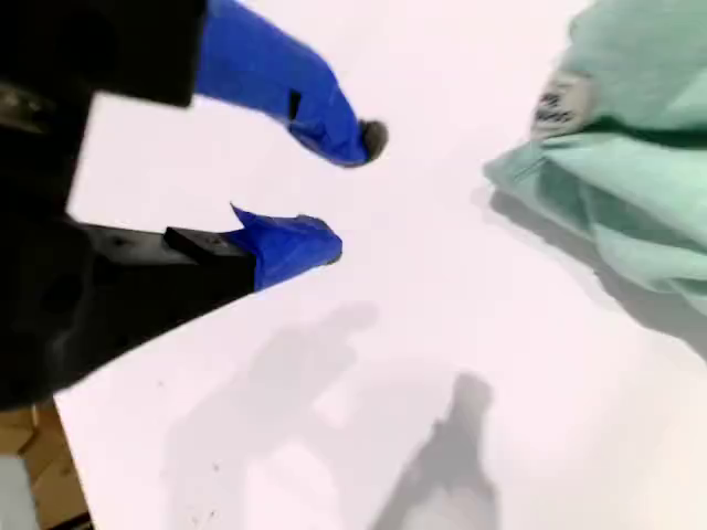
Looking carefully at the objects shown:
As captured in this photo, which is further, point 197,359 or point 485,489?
point 197,359

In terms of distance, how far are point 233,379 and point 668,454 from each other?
0.604 feet

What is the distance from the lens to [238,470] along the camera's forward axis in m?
0.204

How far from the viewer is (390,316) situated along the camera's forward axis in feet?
0.576

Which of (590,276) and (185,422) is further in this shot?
(185,422)

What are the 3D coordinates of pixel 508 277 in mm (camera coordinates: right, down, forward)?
(52, 2, 149)

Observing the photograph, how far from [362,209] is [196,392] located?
0.458ft

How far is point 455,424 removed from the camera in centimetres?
14.9

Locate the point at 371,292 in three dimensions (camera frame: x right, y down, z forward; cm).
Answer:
(0.6, 0.9, 18.4)

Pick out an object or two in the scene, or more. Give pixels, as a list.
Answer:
- small label (556, 107)

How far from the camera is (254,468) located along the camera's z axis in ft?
0.650

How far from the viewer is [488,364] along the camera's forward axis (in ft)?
0.482

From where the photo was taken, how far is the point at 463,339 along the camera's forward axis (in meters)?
0.155

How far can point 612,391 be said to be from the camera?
12.3 cm

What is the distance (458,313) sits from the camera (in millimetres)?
158

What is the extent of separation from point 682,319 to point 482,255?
62 mm

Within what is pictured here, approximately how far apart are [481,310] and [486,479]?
55 millimetres
